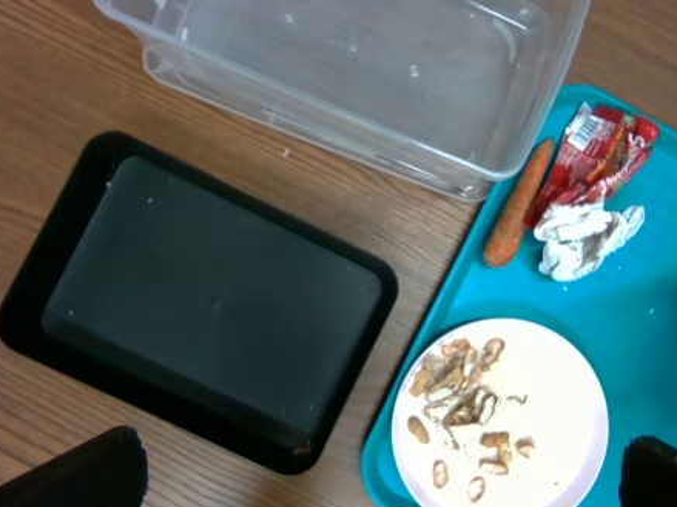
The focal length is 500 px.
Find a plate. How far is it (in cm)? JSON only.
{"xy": [543, 370], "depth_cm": 43.4}
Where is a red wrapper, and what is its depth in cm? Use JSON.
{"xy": [608, 139], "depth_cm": 44.0}
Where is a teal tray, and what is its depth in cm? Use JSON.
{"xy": [650, 315], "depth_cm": 45.4}
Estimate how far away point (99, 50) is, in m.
0.42
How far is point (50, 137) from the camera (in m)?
0.42
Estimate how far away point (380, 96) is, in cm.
43.9
